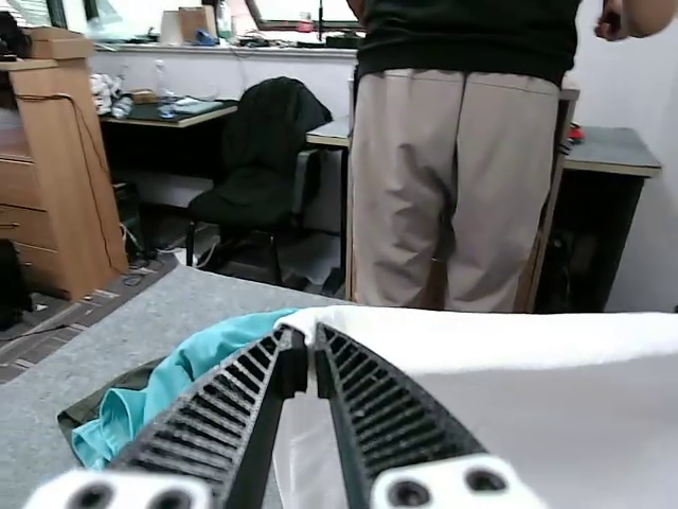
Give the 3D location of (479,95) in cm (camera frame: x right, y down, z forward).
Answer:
(23.2, -23.0, 72.8)

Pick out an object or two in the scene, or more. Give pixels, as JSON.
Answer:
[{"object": "white shirt", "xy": [477, 392]}, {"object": "teal shirt", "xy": [170, 387]}]

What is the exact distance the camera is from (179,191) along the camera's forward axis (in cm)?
227.3

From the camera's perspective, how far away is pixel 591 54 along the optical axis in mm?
1404

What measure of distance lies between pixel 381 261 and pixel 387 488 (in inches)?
32.57

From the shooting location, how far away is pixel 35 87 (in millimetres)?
1599

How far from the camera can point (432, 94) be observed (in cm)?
74.7

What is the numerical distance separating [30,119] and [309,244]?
3.738 ft

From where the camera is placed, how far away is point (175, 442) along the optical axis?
0.086 m

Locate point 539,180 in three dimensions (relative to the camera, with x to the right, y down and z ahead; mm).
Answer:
(345, -109, 777)

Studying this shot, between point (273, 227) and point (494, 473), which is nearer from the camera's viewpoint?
point (494, 473)

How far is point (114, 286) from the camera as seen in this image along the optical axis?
197.2 cm

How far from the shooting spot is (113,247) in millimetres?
1992

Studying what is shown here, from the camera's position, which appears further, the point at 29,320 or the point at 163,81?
the point at 163,81

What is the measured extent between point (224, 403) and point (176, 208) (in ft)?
7.690

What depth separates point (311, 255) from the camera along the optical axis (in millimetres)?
2070

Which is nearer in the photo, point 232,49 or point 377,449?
point 377,449

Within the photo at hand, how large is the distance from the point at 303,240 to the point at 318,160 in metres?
0.515
